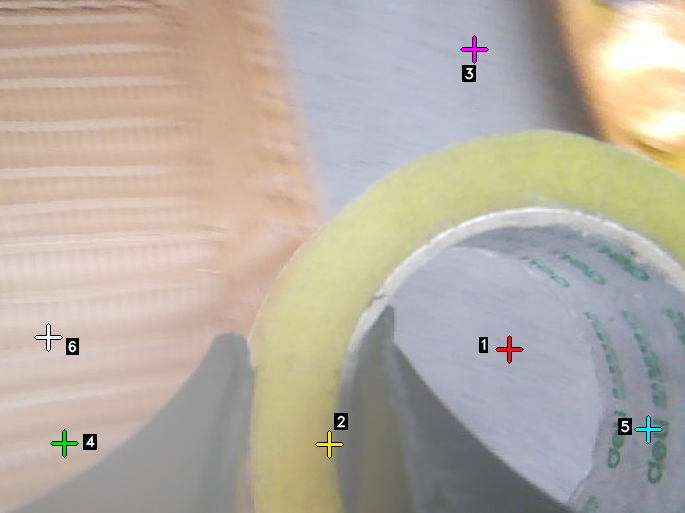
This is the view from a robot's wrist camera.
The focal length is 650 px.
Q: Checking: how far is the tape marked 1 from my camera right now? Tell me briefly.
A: Depth: 0.343 m.
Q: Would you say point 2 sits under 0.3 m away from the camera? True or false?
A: True
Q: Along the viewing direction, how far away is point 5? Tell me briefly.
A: Looks like 0.151 m.
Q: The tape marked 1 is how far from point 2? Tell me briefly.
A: ~0.246 m
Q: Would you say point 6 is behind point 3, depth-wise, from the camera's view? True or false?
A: False
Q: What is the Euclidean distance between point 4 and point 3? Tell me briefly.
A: Approximately 0.328 m.
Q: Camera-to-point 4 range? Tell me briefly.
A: I'd estimate 0.264 m.
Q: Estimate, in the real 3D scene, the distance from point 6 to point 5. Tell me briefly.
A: Roughly 0.234 m.
